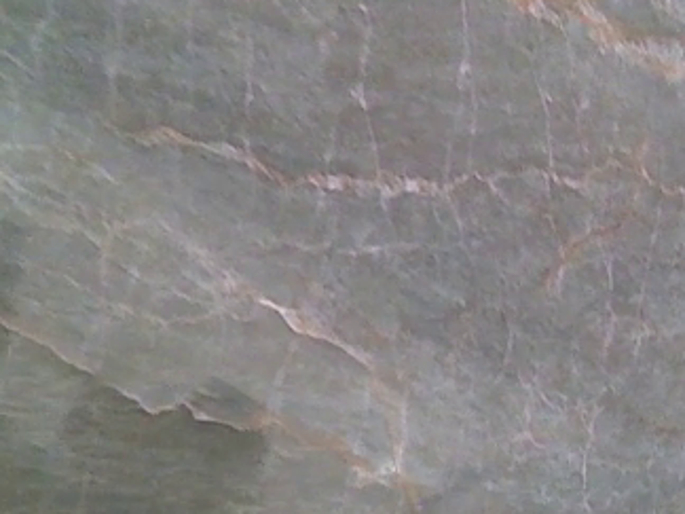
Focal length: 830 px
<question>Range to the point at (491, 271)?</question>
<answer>I'd say 6.5 inches.</answer>
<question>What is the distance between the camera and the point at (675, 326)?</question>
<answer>7.4 inches from the camera.</answer>
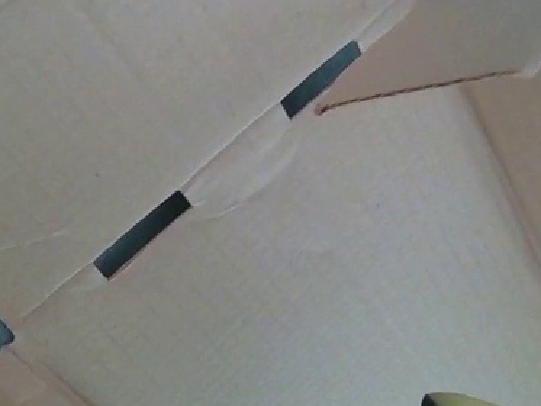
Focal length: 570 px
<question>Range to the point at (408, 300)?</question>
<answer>I'd say 5.6 inches.</answer>
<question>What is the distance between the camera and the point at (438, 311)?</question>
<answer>5.8 inches from the camera.</answer>
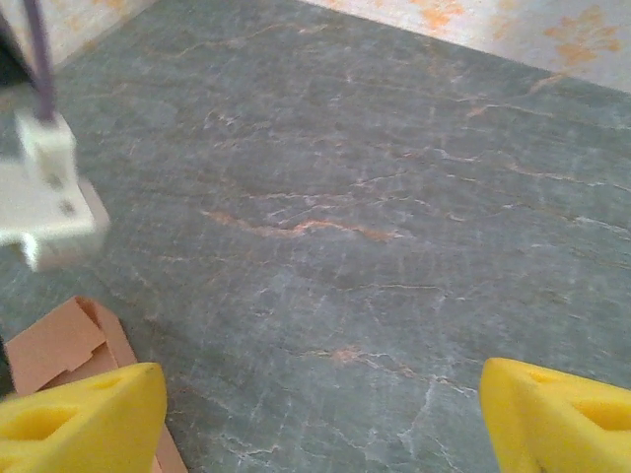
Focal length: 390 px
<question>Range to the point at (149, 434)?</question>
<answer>I'd say 3.4 inches.</answer>
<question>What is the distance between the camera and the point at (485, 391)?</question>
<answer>3.6 inches from the camera.</answer>
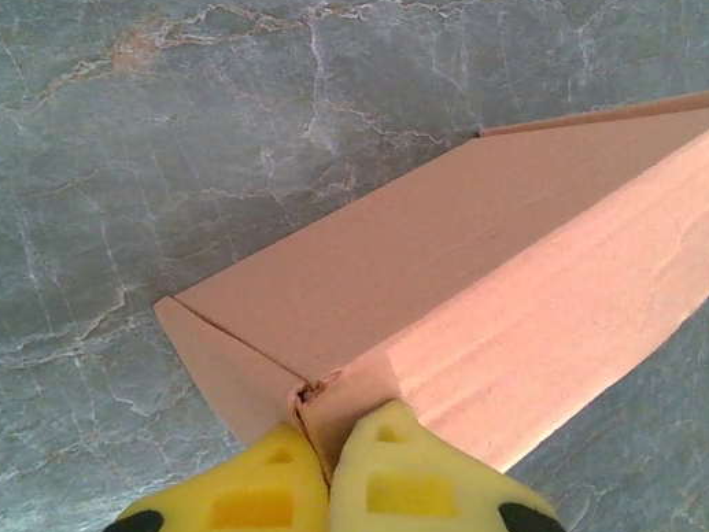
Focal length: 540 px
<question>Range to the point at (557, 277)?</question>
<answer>I'd say 4.4 inches.</answer>
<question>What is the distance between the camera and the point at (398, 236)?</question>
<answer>5.6 inches from the camera.</answer>
